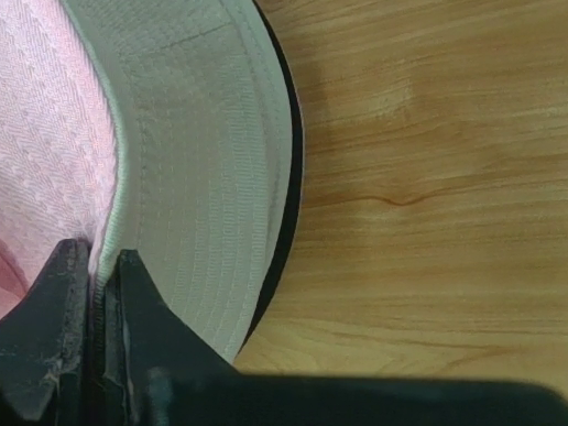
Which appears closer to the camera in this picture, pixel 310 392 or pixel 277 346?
pixel 310 392

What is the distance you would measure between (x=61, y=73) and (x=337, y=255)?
0.205 meters

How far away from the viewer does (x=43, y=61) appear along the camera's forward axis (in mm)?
146

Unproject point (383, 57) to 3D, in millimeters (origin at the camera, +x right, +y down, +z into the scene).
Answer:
(42, -70, 334)

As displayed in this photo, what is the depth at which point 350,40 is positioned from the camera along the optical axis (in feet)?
1.122

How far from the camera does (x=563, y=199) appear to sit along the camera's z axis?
0.979 ft

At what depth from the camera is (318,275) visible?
13.12 inches

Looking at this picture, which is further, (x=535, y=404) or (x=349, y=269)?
(x=349, y=269)

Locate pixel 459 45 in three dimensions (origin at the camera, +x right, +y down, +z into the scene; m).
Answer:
(0.071, -0.071, 0.322)

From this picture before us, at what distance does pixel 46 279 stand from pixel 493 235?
0.733 feet

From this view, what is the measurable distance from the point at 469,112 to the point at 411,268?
0.224 feet

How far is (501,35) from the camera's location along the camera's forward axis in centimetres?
31.6

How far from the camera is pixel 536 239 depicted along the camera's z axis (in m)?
0.300

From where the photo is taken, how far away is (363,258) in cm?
32.6

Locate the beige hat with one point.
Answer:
(172, 69)

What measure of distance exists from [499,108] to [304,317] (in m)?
0.119

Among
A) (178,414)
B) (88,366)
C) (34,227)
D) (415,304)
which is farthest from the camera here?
(415,304)

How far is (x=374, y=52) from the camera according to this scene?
0.337m
